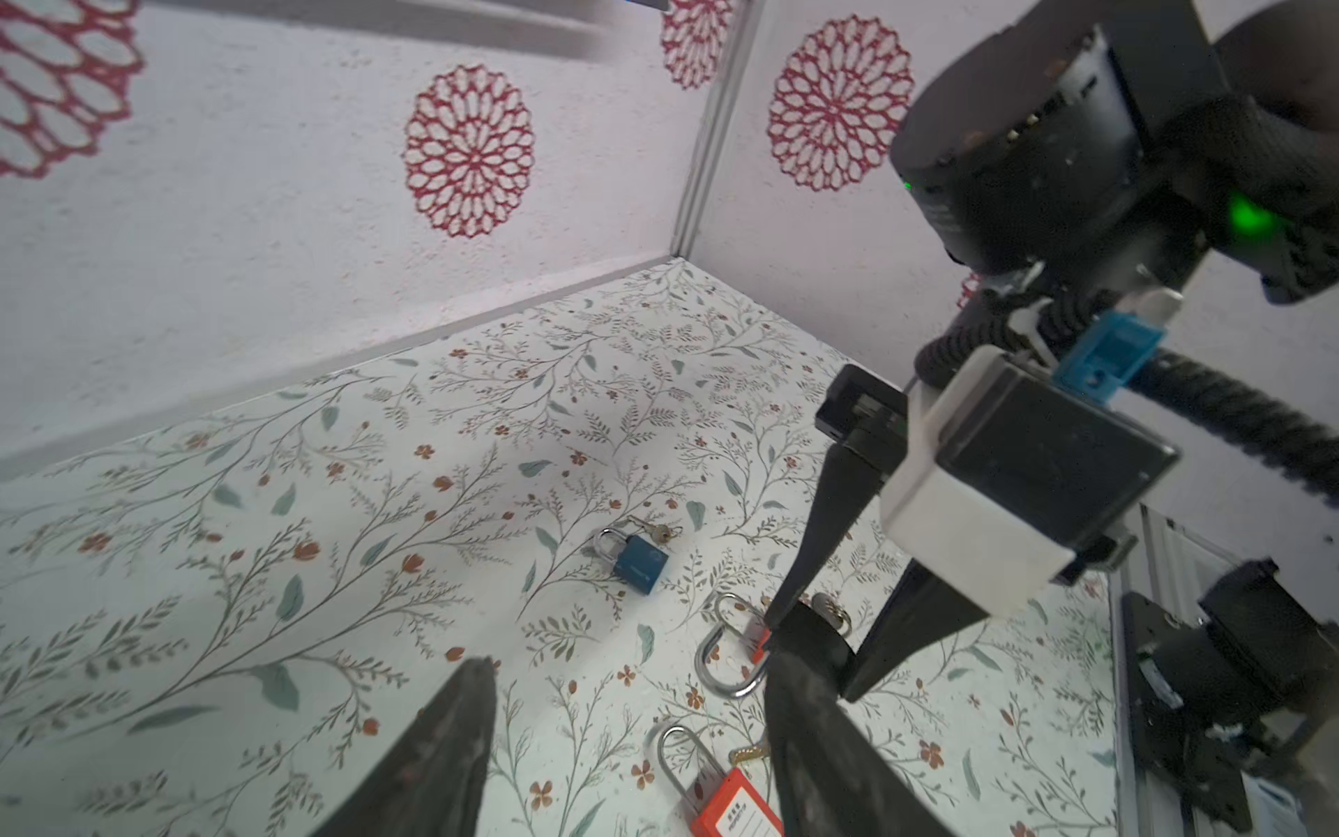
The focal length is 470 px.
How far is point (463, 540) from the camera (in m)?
0.376
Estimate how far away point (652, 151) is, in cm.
74.3
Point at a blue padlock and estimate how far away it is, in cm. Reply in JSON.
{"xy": [639, 562], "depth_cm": 38.0}
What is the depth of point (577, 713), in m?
0.306
